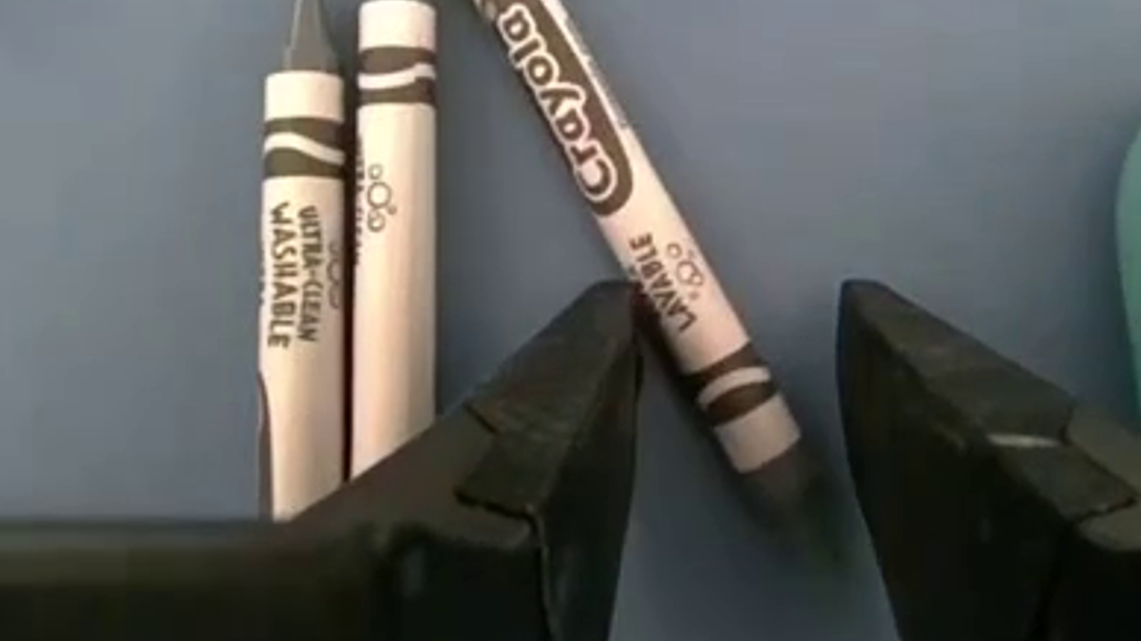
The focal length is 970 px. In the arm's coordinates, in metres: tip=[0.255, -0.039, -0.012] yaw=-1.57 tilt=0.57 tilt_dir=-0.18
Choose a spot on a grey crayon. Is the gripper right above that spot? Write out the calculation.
Grey crayon: pixel (589, 151)
Going straight down, the gripper lands at: (735, 342)
Error right in the picture: about -0.017 m
Error up in the picture: about 0.021 m
Picture right, in the arm's axes = (cos(yaw), sin(yaw)) = (cos(-1.57), sin(-1.57)) = (0.001, -1.000)
Picture up, in the arm's axes = (-sin(yaw), cos(yaw)) = (1.000, 0.001)
Move = error right * picture right + error up * picture up = -0.017 * (0.001, -1.000) + 0.021 * (1.000, 0.001) = (0.021, 0.017) m
Target = tip + move = (0.255, -0.039) + (0.021, 0.017) = (0.276, -0.022) m
Length of the move = sqrt(0.021^2 + 0.017^2) = 0.027 m
Lined up (within 0.02 m)? 0.027 >= 0.02, so no
